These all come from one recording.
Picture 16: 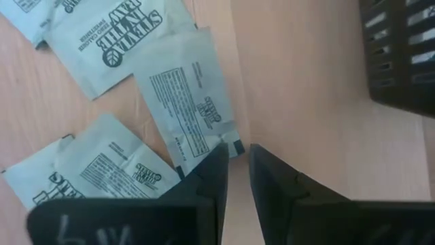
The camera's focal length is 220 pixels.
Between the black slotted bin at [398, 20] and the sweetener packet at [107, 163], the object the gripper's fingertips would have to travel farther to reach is the black slotted bin.
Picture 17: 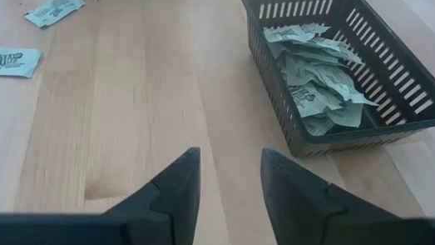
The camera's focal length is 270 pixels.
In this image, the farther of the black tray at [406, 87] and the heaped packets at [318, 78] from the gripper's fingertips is the black tray.
